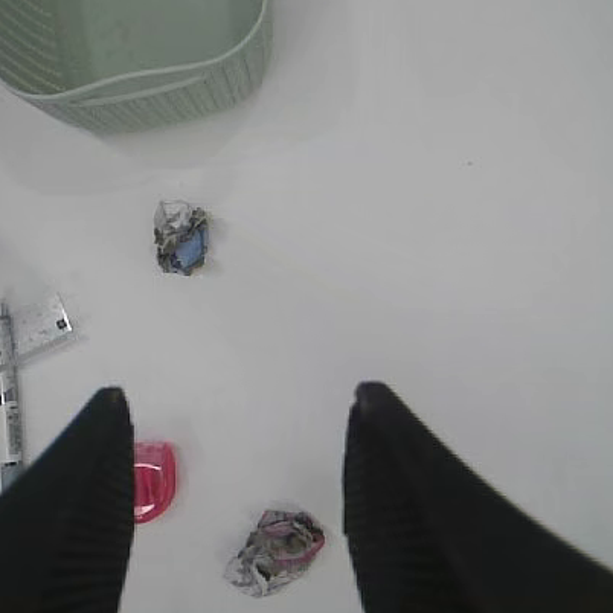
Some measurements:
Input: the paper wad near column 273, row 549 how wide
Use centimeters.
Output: 3.4 cm.
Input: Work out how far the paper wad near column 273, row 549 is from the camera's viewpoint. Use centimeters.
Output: 37.8 cm.
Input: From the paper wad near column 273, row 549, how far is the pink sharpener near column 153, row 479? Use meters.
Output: 0.073 m.
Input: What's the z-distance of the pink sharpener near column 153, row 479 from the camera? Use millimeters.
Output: 402 mm.
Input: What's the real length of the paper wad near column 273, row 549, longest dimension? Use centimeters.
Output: 5.0 cm.
